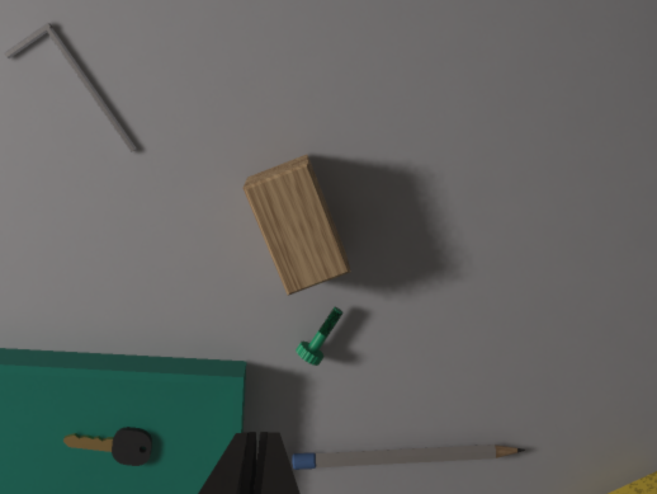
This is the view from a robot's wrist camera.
**Question:** From the camera, how far is the tray located at <22, 423>, in mm?
**Answer:** 377

**Question:** What distance separates pixel <622, 160> from the tray located at <22, 423>, in mm?
**Answer:** 340

**Question:** What's the camera's distance to the block located at <297, 225>, in mm?
**Answer:** 325

**Question:** What distance is the pencil located at <401, 456> from the camera at, in mm?
**Answer:** 385

**Question:** Please report the distance between the lens and the hex key located at <78, 73>. Report lengths in mm.
**Answer:** 332

**Question:** how far pixel <192, 53> from the block located at <297, 225>
Report lengths in mm.
**Answer:** 97

**Question:** Camera distance of pixel <14, 412>, in mm?
**Answer:** 375

**Question:** Estimate the distance from the camera to the bolt located at <313, 347>. Report lengths in mm.
**Answer:** 365

